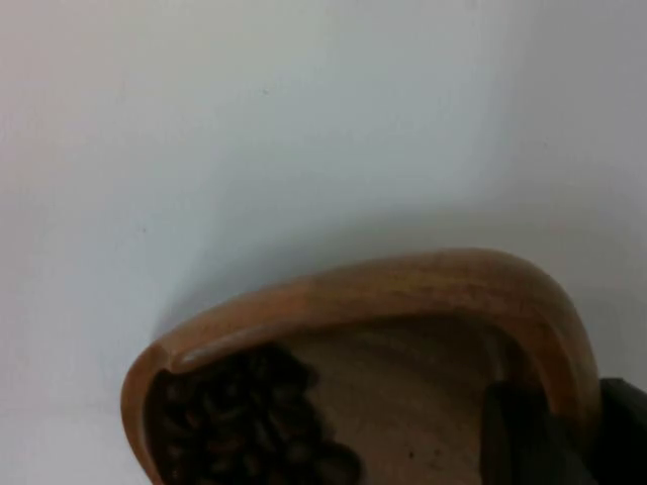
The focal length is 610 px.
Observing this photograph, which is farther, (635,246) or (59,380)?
(59,380)

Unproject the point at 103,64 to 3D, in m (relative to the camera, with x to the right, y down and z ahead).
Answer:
(-0.052, -0.047, 0.149)

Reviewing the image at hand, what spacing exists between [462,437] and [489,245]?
4.2 centimetres

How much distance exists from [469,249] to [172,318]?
72 millimetres

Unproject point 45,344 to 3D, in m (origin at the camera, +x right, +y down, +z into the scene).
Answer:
(-0.069, 0.021, 0.155)

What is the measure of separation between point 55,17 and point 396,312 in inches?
4.32

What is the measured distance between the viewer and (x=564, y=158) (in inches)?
5.30

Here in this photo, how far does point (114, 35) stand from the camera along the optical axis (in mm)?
148

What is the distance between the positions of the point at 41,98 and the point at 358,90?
0.08 metres

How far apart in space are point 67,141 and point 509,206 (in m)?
0.11

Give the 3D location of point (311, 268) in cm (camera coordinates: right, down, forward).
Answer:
(-0.2, 0.2, 14.4)

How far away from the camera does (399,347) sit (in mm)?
130

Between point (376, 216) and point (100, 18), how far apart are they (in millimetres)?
81

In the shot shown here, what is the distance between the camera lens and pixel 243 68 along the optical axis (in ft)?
0.47

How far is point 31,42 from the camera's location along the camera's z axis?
152 mm

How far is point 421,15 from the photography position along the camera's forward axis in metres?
0.14

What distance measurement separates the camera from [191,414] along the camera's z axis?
0.445 ft

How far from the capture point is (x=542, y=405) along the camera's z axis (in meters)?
0.11

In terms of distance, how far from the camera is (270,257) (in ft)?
0.48
